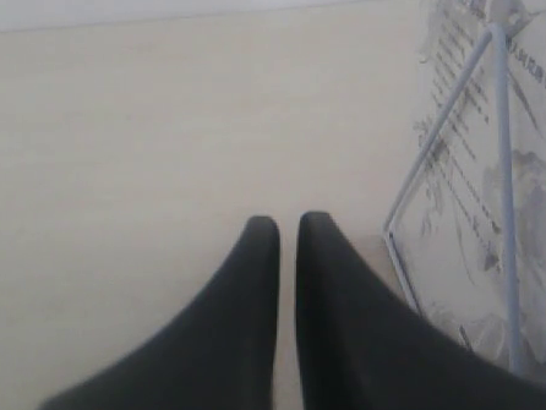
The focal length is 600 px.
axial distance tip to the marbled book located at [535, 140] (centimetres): 8.9
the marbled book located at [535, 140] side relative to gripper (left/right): right
